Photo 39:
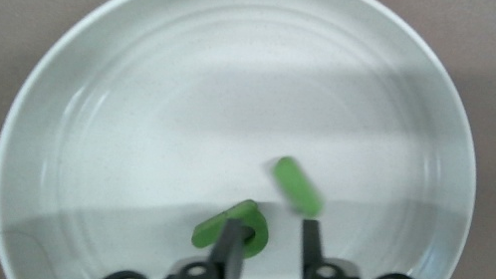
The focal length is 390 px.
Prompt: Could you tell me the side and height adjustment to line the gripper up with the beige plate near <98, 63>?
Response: Left by 7.1 cm, up by 7.7 cm

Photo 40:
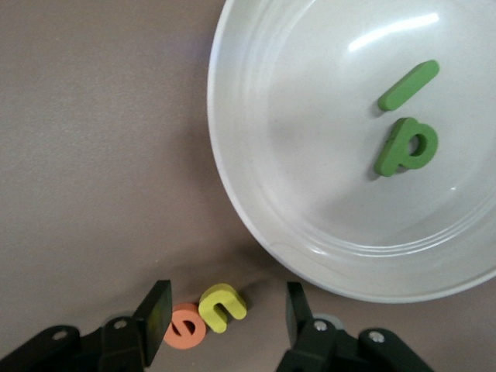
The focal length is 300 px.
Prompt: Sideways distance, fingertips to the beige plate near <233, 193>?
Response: Right by 0.3 cm

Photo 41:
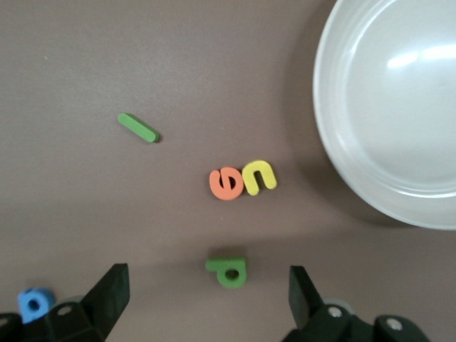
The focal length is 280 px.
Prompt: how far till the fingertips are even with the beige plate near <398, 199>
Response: 3.7 cm

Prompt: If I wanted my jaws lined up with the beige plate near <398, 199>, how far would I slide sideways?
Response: Right by 13.3 cm

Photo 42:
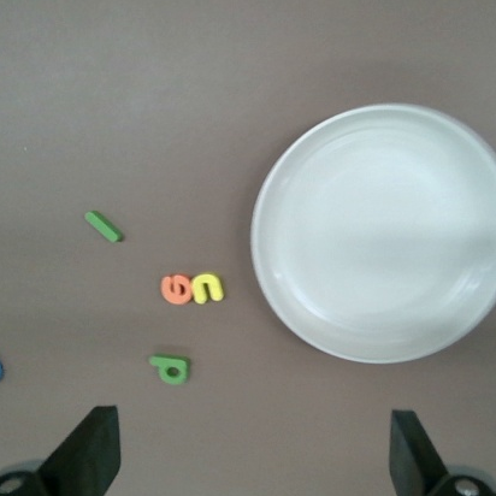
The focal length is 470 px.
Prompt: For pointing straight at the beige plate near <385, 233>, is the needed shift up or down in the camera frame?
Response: Up

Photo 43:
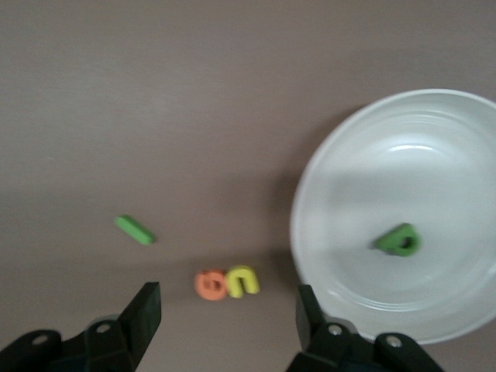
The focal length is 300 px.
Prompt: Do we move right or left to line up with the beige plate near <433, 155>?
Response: Right

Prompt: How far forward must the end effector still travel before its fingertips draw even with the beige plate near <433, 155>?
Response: 8.0 cm

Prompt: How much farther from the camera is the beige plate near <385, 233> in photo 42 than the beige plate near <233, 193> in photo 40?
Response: 24.0 cm

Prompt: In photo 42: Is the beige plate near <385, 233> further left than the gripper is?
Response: No

